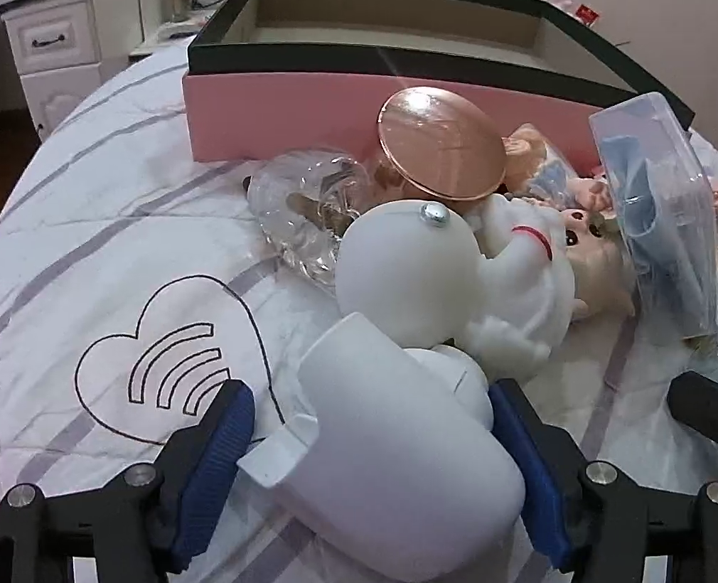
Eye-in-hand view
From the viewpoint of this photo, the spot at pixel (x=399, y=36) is 33 cm away.
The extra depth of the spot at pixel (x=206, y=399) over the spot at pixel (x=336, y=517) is 4 cm.
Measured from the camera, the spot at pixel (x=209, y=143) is 19 cm away.
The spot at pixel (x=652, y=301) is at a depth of 14 cm.
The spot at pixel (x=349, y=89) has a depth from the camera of 18 cm.
